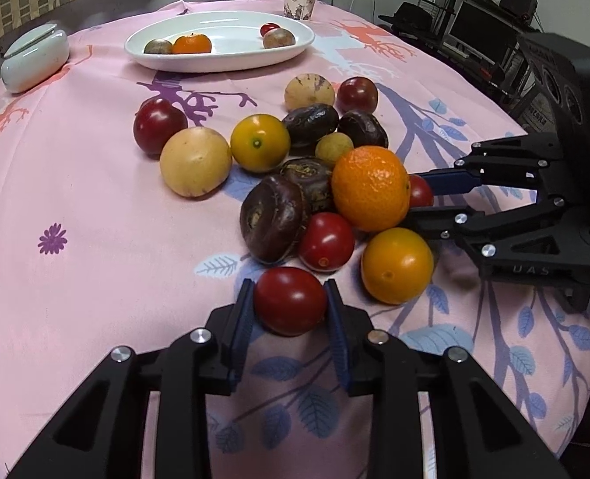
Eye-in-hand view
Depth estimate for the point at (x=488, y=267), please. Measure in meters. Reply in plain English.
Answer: The depth of the point at (x=488, y=267) is 0.103 meters.
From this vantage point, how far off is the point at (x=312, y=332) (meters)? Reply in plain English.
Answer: The range from the camera to the point at (x=312, y=332) is 0.121 meters.
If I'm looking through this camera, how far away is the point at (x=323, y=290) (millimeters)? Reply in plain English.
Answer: The estimated depth of the point at (x=323, y=290) from the camera is 112 millimeters.
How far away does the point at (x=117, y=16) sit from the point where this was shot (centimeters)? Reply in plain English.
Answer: The camera sees the point at (x=117, y=16) at a depth of 56.4 centimeters.
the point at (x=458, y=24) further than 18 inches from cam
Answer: yep
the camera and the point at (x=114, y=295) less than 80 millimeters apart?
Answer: nope
